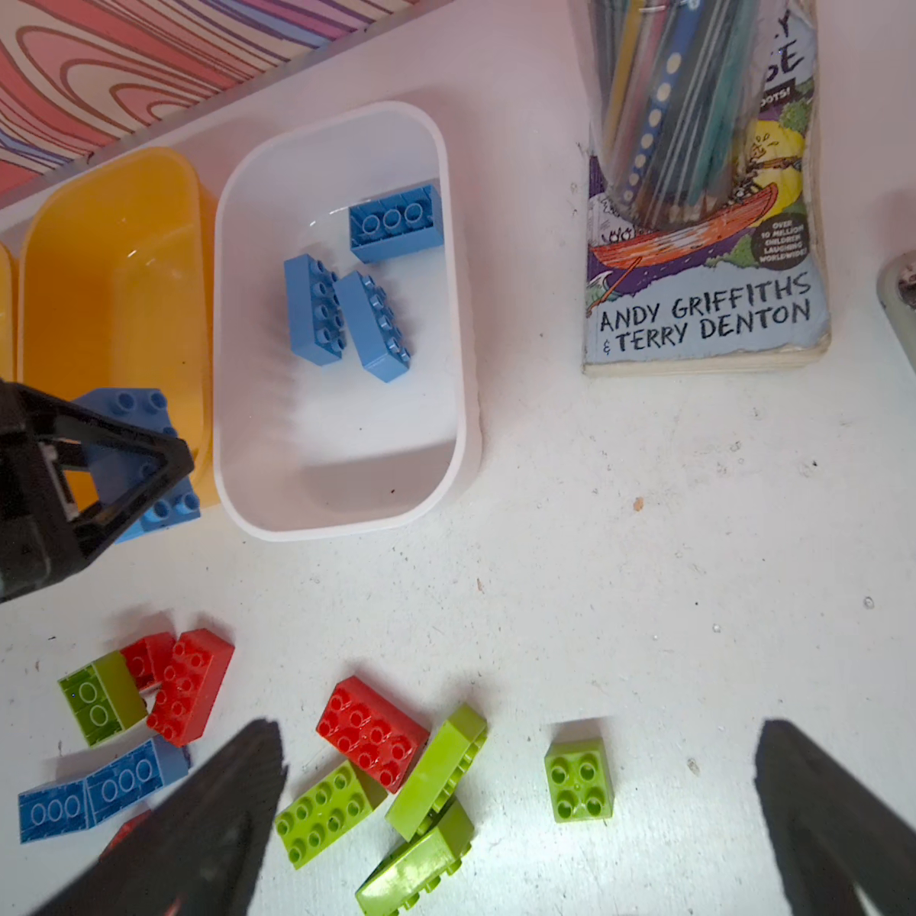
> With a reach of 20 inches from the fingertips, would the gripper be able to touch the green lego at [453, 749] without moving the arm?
Yes.
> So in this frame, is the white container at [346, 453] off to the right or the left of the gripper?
left
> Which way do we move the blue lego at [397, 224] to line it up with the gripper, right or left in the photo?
right
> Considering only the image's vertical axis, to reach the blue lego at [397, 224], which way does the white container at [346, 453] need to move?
up
